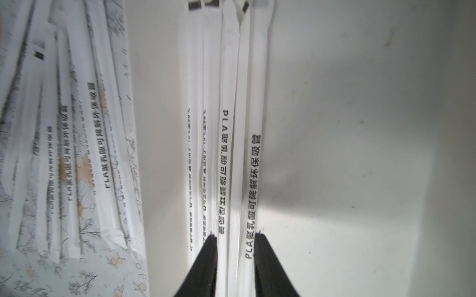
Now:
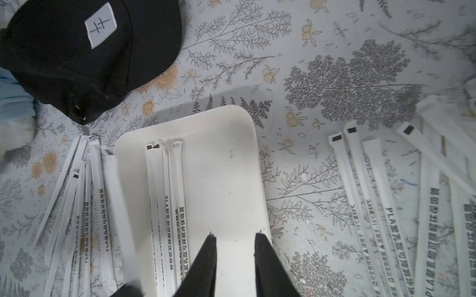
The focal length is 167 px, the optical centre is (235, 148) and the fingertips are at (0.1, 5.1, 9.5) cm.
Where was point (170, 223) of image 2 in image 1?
[228, 160]
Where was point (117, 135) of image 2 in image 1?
out of view
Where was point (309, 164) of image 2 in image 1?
out of view
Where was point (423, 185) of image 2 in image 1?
out of view
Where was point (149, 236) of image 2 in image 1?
[183, 177]
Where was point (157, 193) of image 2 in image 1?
[205, 102]
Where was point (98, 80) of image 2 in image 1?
out of view
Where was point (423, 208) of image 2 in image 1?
out of view
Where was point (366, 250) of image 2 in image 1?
out of view
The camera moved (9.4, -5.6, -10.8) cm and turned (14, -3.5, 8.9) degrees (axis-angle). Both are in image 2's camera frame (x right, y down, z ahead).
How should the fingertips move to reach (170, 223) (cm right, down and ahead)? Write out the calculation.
Match in image 1: (228, 160)
Lens distortion: small
Without the rotation = (228, 160) rotated by (-14, 3.5, -8.9) degrees = (243, 203)
Parallax in x = 243 - 170 = 73 px
Pixels from centre = 243 - 235 = 8 px
Depth = (focal length · move right - pixels from centre · move ahead) / parallax = (167 · 9.4 - 8 · (-10.8)) / 73 = (1569.8 - (-86.4)) / 73 = 1656.2 / 73 = 22.7 cm
Right of the camera ≈ -8.9 cm
Down from the camera ≈ 9.5 cm
From the fingertips = (right, down, depth) - fingertips = (-8.9, 9.5, 22.7) - (0.1, 5.1, 9.5) = (-9.0, 4.4, 13.2) cm
Would the fingertips close on that exact spot? no
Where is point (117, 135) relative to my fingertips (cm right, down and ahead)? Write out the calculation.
Match in image 1: out of view, so can't triangulate
Depth by eye ≈ 27.1 cm
Right of the camera ≈ -19.2 cm
Down from the camera ≈ -1.9 cm
From the fingertips = (right, down, depth) - fingertips = (-19.2, -1.9, 27.1) - (0.1, 5.1, 9.5) = (-19.3, -7.0, 17.6) cm
Would the fingertips close on that exact spot? no
